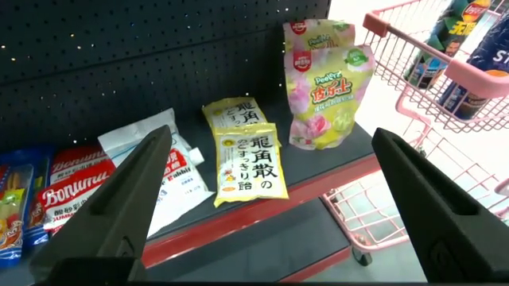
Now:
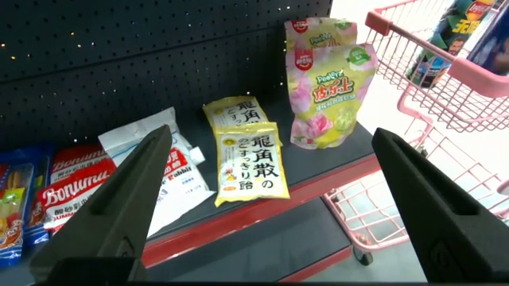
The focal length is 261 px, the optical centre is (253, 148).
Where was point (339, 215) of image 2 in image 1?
[338, 216]
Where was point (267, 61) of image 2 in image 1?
[266, 62]
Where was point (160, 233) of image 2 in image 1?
[160, 234]
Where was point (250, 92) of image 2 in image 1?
[249, 93]
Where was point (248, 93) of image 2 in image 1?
[247, 94]
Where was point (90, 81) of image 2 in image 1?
[89, 82]
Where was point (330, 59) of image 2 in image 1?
[328, 61]
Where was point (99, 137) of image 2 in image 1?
[99, 138]
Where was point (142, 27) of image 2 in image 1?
[142, 29]
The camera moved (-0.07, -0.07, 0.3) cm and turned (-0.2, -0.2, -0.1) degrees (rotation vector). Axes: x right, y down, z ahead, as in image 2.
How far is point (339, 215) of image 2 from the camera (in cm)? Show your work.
Same point in image 1: (338, 216)
Lens distortion: small
Corrected for the turn = (338, 216) rotated by (0.2, 0.2, 0.1) degrees = (339, 215)
Disparity in x = 339 - 339 = 0 px, too small to triangulate
Depth by eye: about 85.1 cm
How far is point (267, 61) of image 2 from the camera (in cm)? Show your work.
Same point in image 1: (266, 62)
Lens distortion: small
Corrected for the turn = (266, 62) rotated by (0.2, 0.2, 0.1) degrees = (267, 61)
Disparity in x = 267 - 267 = 0 px, too small to triangulate
Depth by eye: about 62.6 cm
